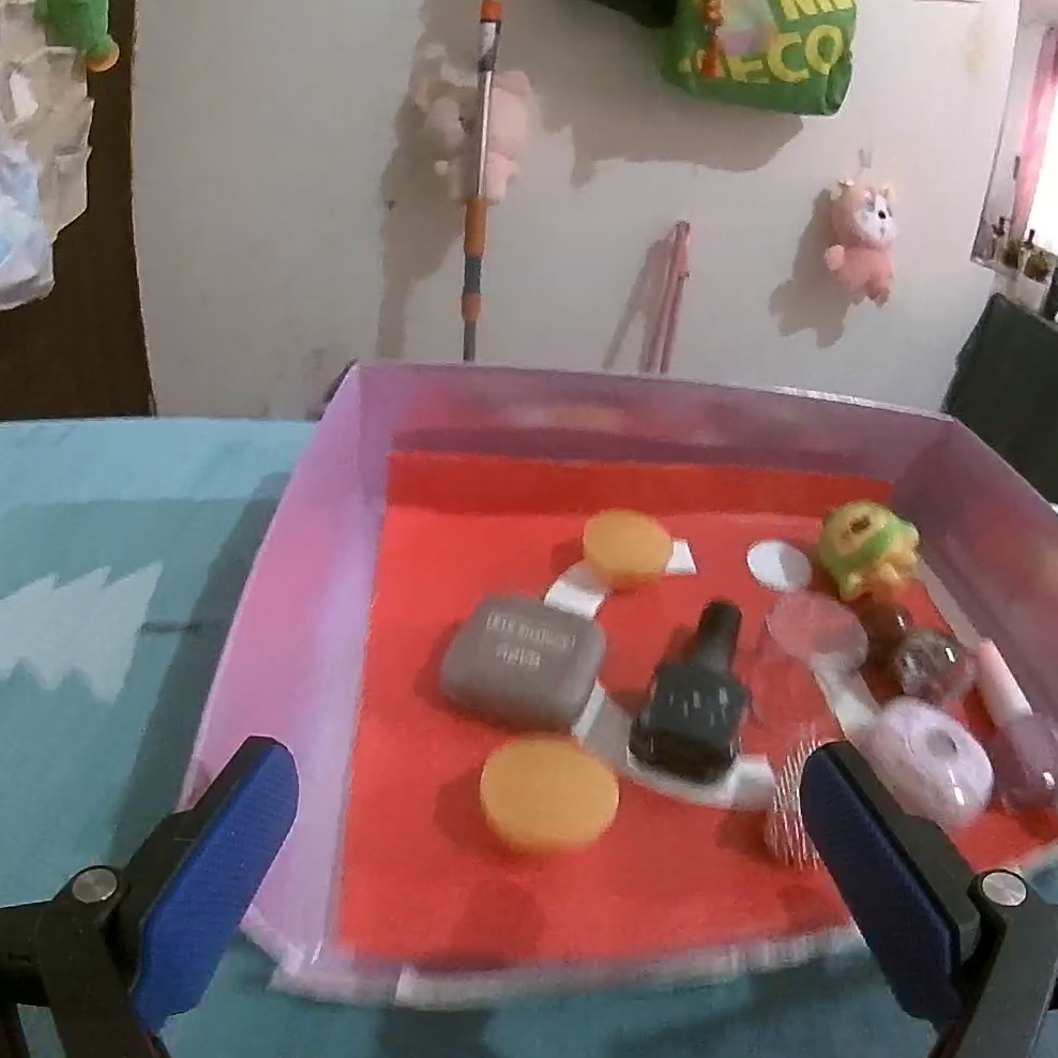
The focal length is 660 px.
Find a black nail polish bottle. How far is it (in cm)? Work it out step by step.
Position in the image: (691, 700)
Endpoints: (653, 673), (750, 706)
Span in pixels = √((750 − 653)² + (706 − 673)²) = 102 px
Real span ≈ 3.3 cm
Distance = focal length × real span ÷ span in pixels = 660 × 3.3 ÷ 102 = 21.4 cm
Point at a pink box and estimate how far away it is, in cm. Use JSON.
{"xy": [278, 631], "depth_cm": 16.7}
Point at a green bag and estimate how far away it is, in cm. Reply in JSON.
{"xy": [766, 42], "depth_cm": 74.6}
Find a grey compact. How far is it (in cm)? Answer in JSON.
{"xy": [522, 654], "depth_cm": 20.9}
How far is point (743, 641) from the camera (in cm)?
25.1
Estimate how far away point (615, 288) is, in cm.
116.8
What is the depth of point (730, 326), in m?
1.23
